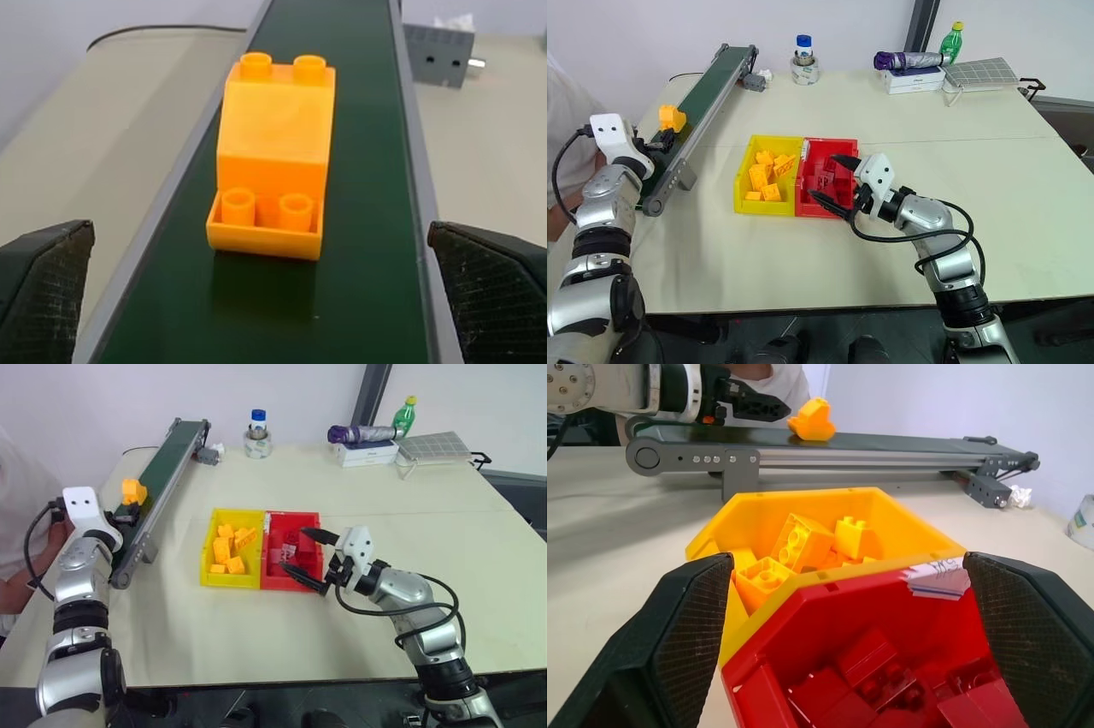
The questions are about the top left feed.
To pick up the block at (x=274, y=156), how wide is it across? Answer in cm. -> 3.0
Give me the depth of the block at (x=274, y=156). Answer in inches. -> 5.5
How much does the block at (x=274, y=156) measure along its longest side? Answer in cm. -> 5.6
